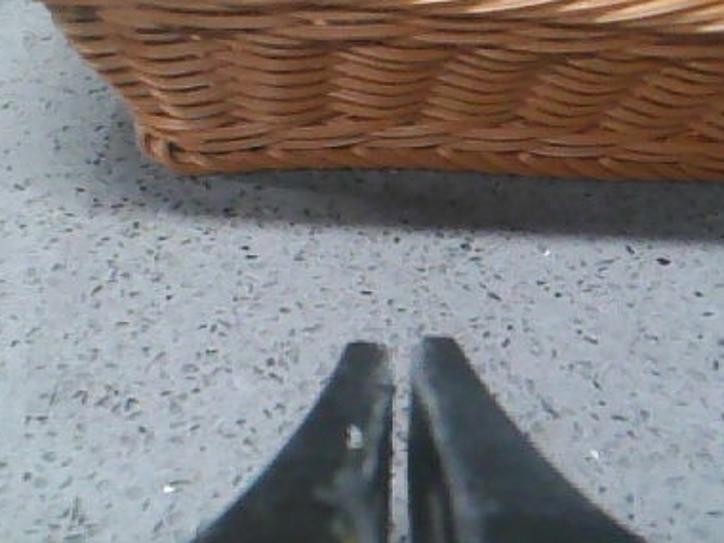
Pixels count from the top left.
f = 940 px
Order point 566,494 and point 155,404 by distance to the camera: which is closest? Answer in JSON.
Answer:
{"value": "point 566,494"}
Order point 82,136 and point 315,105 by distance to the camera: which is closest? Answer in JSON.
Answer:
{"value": "point 315,105"}
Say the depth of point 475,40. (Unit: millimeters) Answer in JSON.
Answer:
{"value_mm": 179}
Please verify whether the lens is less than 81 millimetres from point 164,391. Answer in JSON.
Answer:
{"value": false}
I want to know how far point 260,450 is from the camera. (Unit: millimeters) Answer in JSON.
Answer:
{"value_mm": 168}
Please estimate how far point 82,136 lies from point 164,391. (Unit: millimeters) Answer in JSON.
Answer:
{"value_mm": 89}
